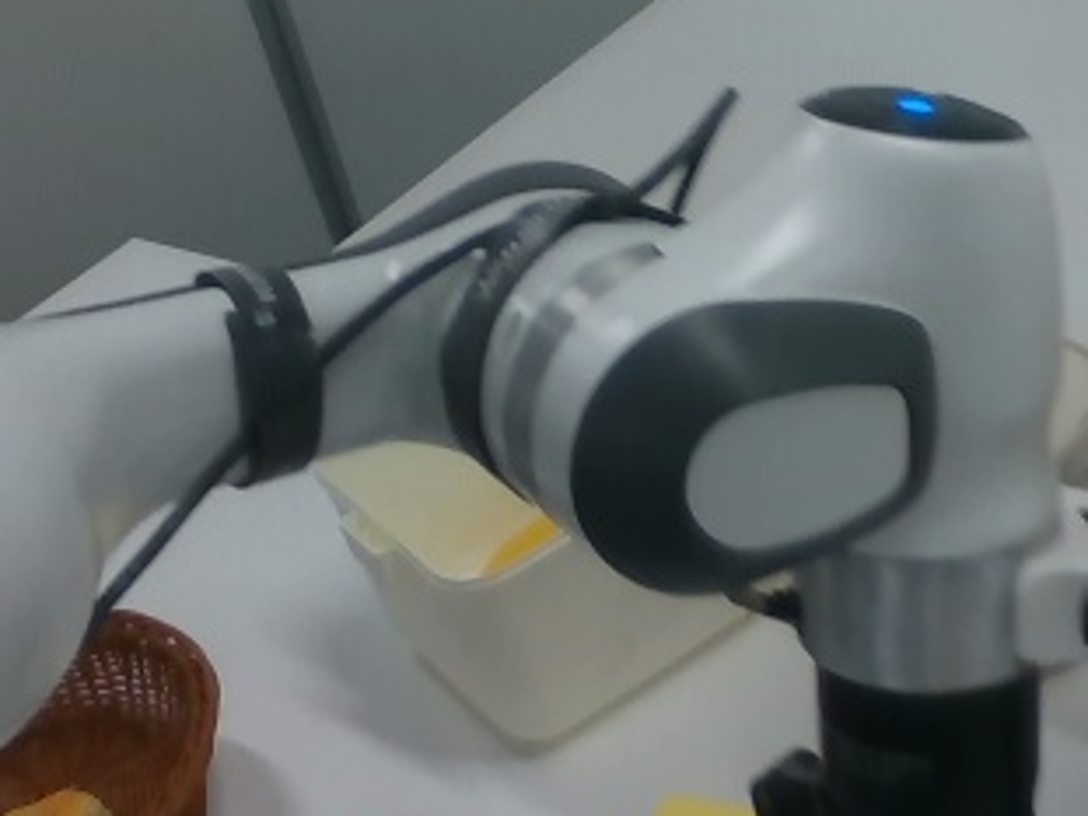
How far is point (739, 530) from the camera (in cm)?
58.3
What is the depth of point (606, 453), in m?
0.57
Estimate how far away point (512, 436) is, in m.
0.61
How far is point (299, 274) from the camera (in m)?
0.65
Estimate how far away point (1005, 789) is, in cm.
68.5
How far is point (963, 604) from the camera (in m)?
0.65
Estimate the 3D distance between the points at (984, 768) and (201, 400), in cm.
27.2
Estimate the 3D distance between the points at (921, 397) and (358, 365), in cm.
17.5
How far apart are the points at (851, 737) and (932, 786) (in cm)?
3.0
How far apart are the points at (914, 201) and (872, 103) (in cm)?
3.8
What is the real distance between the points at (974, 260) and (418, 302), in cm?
17.3
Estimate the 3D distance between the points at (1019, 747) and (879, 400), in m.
0.16
